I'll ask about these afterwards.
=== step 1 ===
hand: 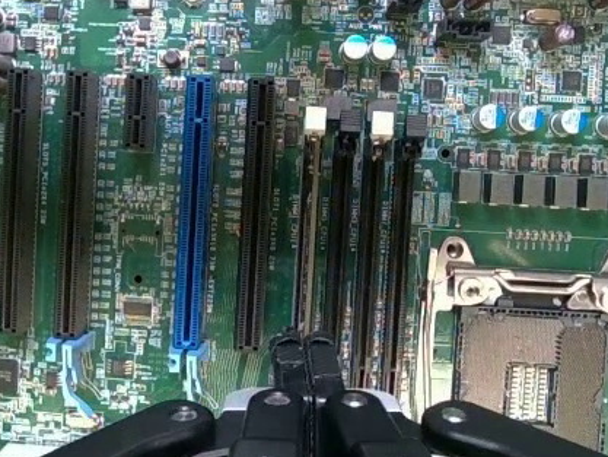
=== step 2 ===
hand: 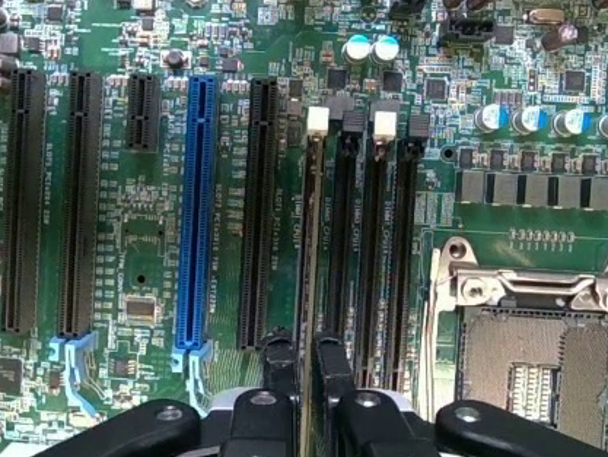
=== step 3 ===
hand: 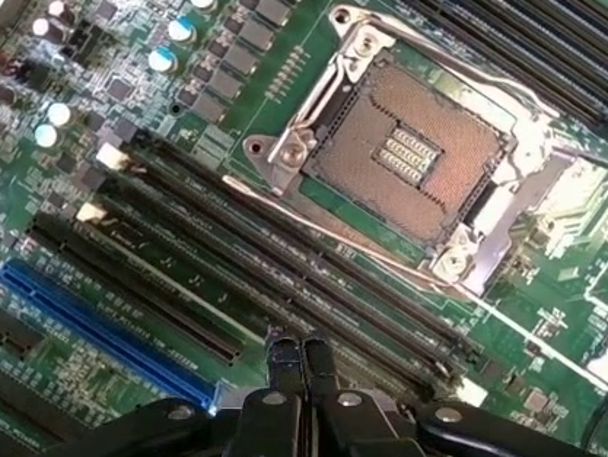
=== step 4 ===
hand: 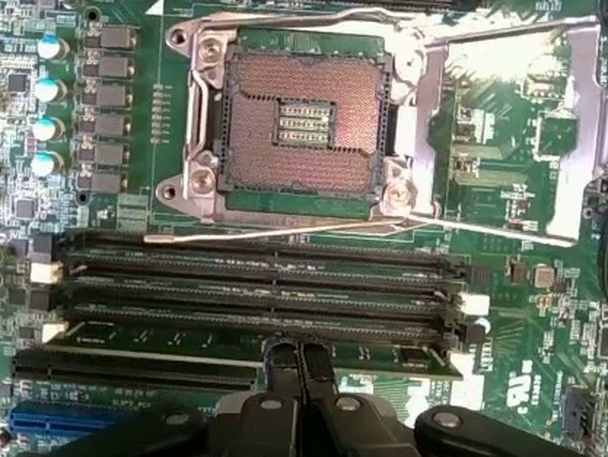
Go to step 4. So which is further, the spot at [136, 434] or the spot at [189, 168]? The spot at [189, 168].
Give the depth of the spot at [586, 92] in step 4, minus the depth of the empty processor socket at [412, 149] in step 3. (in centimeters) -5.8 cm.
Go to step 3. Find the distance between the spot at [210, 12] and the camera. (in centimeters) Roughly 20.1 cm.
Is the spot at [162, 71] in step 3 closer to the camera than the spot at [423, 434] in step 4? No.
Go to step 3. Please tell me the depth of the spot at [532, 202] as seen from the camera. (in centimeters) Roughly 20.2 cm.
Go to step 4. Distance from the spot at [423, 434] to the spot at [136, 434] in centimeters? Roughly 5.0 cm.
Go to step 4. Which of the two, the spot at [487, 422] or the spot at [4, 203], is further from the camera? The spot at [4, 203].
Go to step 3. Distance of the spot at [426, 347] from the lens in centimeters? Roughly 21.7 cm.
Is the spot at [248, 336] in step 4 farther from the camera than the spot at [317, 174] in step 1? Yes.
